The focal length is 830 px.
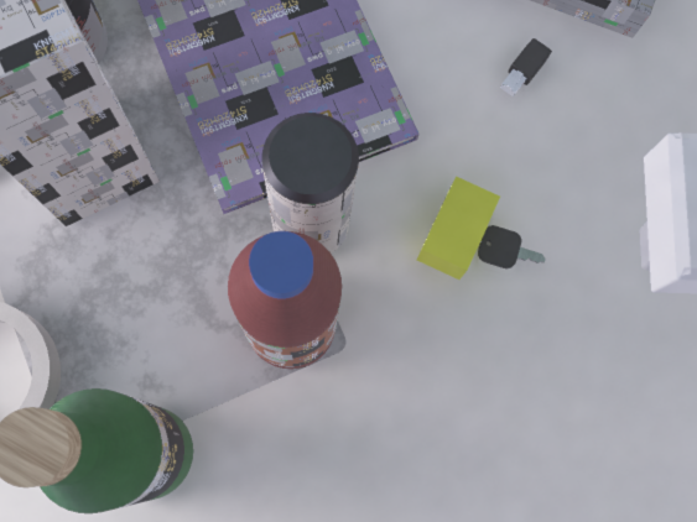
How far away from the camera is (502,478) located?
0.542m

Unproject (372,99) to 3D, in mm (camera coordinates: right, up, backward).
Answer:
(17, 115, -588)

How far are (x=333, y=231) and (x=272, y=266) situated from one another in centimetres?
13.6

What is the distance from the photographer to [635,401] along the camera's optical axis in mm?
558

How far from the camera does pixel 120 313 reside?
55.6 cm

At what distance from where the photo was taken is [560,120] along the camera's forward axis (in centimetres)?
60.4

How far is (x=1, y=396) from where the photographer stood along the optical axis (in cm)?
54.1

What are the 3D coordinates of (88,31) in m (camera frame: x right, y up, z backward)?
(-0.177, 0.157, -0.562)

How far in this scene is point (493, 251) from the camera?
1.885ft

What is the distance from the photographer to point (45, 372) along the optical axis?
521 millimetres

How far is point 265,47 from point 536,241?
238 millimetres

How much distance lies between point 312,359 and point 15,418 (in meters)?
0.241

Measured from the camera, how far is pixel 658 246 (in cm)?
26.3

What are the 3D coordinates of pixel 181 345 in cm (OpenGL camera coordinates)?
(-11.2, -5.7, -55.3)

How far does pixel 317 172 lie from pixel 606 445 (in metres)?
0.274

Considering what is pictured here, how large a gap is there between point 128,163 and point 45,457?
25.7cm

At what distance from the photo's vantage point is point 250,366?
0.552 meters

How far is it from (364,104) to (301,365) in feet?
0.624
